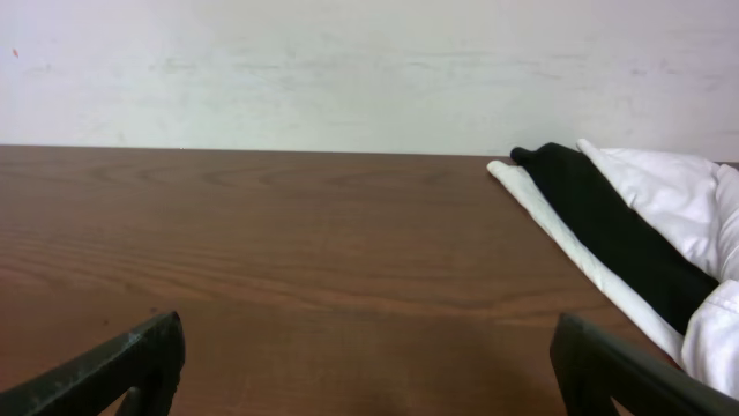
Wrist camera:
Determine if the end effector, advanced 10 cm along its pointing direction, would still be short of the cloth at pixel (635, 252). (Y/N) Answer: Y
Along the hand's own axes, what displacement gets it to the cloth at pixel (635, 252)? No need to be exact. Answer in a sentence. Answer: In the end effector's own frame, reaching the cloth at pixel (635, 252) takes a move of 26 cm to the right, 12 cm down and 23 cm forward.
